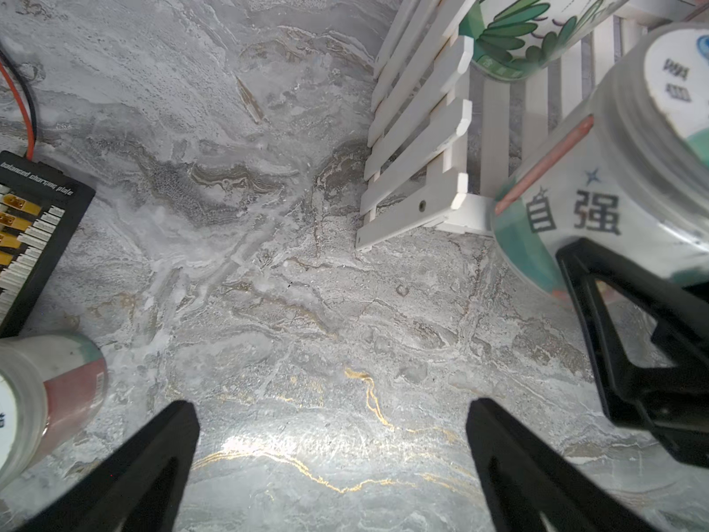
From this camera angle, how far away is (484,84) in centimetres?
20.4

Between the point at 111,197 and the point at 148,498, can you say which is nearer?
the point at 148,498

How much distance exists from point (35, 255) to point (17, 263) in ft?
0.041

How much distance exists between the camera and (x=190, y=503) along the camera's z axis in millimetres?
249

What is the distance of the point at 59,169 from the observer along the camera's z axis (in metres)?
0.237

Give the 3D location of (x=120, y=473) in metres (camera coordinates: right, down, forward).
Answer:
(-0.052, 0.043, 0.064)

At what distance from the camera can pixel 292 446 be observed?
0.900 feet

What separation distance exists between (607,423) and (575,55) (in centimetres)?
36.5

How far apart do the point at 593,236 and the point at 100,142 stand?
0.363m

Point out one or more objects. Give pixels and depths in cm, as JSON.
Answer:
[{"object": "shelf", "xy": [416, 152], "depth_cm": 19.5}]

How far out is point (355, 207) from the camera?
0.310 metres

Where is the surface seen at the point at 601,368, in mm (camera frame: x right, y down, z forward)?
(114, 44, 151)

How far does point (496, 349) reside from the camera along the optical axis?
34.1 centimetres

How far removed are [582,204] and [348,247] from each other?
0.661 ft

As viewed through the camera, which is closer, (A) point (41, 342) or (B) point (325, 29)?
(A) point (41, 342)

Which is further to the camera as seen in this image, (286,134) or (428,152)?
(286,134)

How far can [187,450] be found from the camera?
92 millimetres

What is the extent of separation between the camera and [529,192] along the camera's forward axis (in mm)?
154
